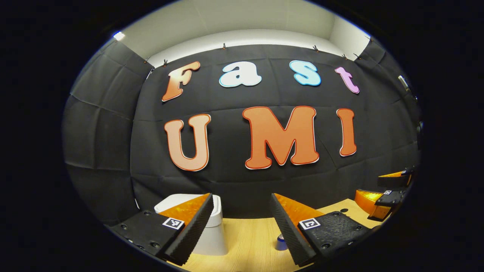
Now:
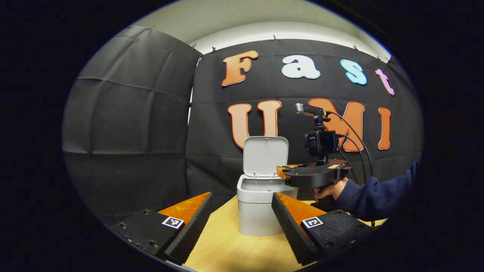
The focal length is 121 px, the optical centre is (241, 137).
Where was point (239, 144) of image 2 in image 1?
[176, 163]
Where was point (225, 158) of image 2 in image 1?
[164, 177]
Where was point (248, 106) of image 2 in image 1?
[181, 122]
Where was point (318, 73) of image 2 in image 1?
[259, 79]
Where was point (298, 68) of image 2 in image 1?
[237, 76]
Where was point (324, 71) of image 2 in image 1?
[267, 76]
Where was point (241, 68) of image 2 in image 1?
[181, 82]
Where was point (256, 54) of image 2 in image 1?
[198, 65]
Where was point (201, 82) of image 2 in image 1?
[145, 98]
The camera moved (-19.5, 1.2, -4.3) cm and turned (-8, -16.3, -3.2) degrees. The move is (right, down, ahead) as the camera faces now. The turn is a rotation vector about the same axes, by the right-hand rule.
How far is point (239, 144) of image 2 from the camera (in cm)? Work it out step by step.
Same point in image 1: (176, 163)
Lens distortion: too large to triangulate
Depth by eye ~ 77.2 cm
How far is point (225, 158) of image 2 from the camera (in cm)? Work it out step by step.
Same point in image 1: (164, 177)
Lens distortion: too large to triangulate
Depth by eye ~ 80.4 cm
